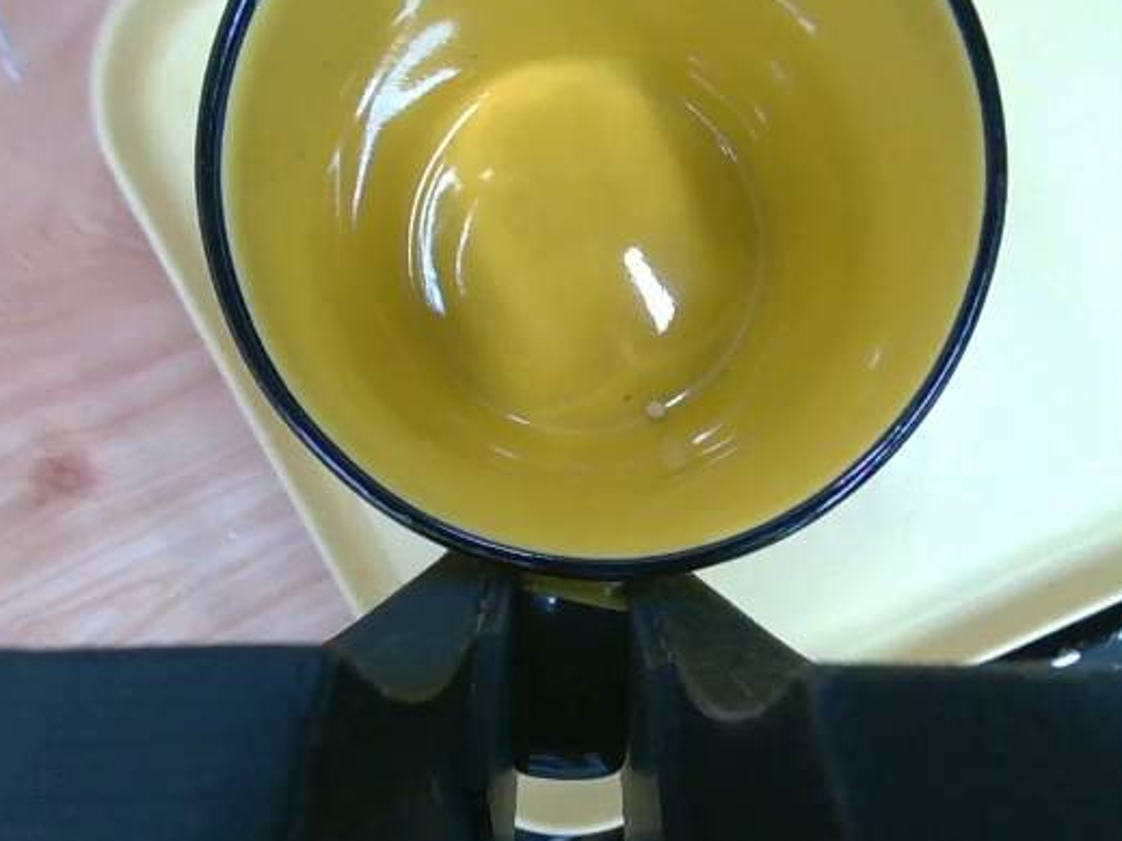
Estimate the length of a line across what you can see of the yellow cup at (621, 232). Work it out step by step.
Physical span ≈ 8.8 cm
Endpoints: (204, 232), (999, 232)
Apparent span = 999 − 204 = 795 px
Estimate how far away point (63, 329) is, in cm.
20.0
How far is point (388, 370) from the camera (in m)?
0.118
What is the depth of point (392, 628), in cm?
8.7
